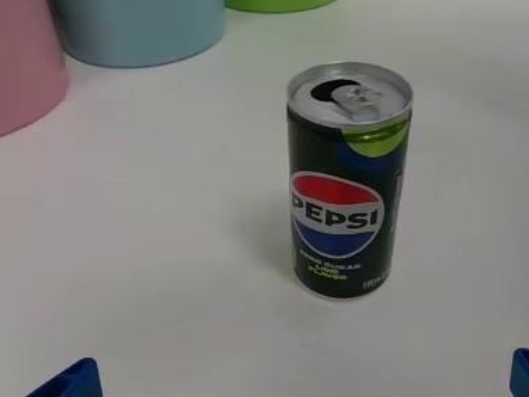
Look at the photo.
longest dimension the can
In m, please. Answer in a sentence.
It's about 0.11 m long.

Ignore everything else; how wide is the can, in m? Answer in a sentence.
I'd say 0.05 m.

